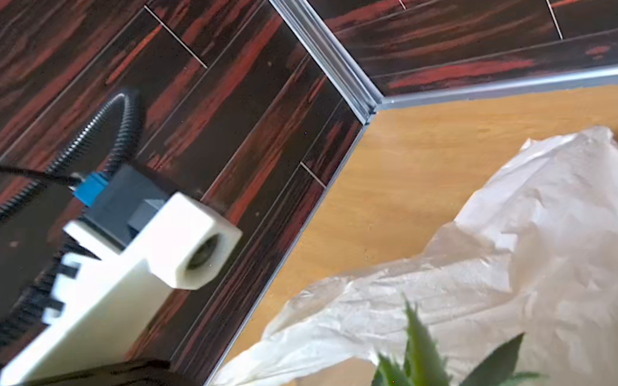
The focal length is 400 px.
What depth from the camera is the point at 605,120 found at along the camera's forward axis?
42.9cm

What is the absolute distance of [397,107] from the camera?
0.812m

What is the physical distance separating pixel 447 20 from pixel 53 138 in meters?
0.592

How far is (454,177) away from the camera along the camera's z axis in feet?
1.849

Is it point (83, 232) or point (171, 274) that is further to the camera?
point (83, 232)

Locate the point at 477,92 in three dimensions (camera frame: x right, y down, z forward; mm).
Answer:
(288, -161, 654)

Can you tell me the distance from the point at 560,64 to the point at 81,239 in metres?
0.613

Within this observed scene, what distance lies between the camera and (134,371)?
0.569 ft

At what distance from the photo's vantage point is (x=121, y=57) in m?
0.712

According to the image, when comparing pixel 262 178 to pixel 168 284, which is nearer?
pixel 168 284

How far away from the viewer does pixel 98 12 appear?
0.695 meters

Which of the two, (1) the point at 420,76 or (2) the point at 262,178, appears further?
(2) the point at 262,178

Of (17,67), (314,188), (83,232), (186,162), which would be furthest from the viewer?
(314,188)

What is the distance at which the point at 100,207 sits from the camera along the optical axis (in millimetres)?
183

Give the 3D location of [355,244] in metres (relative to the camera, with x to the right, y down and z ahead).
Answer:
(0.079, 0.077, 0.635)

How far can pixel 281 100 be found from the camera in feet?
2.758

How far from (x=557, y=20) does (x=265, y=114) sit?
0.527m

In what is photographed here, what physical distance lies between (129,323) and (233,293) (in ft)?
2.156

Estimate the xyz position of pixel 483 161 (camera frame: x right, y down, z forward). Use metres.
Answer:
(0.251, -0.044, 0.542)

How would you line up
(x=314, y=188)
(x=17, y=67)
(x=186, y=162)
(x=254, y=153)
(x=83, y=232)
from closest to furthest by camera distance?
(x=83, y=232) < (x=17, y=67) < (x=186, y=162) < (x=254, y=153) < (x=314, y=188)

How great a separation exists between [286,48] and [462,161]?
43.0cm

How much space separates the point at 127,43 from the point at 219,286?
392 millimetres

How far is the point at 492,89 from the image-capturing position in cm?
64.8
